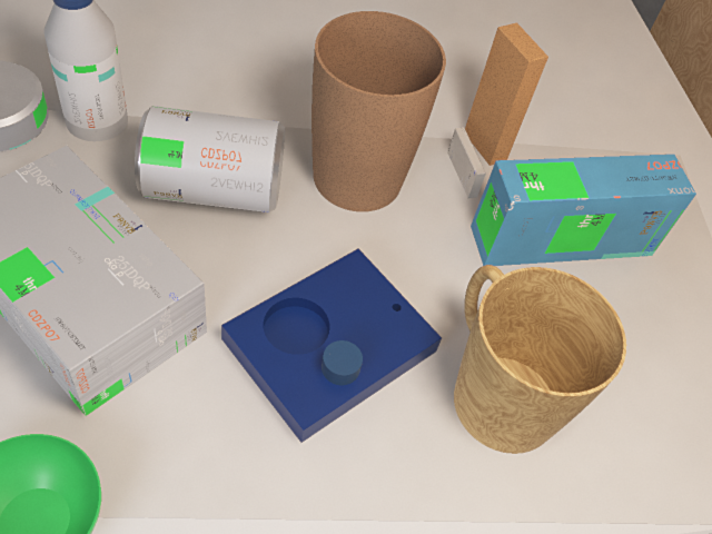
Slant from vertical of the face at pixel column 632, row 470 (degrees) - 90°
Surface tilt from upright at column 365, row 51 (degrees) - 3°
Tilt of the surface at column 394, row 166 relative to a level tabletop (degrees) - 85°
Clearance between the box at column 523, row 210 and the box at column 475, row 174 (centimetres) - 3.1 cm
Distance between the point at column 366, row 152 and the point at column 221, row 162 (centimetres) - 11.1 cm
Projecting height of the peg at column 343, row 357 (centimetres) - 1.5 cm
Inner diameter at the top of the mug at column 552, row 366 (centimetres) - 9.1 cm
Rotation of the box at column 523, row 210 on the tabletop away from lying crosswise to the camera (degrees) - 10°
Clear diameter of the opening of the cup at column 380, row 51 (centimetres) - 9.4 cm
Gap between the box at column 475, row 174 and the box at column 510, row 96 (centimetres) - 2.0 cm
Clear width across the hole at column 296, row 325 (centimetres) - 4.9 cm
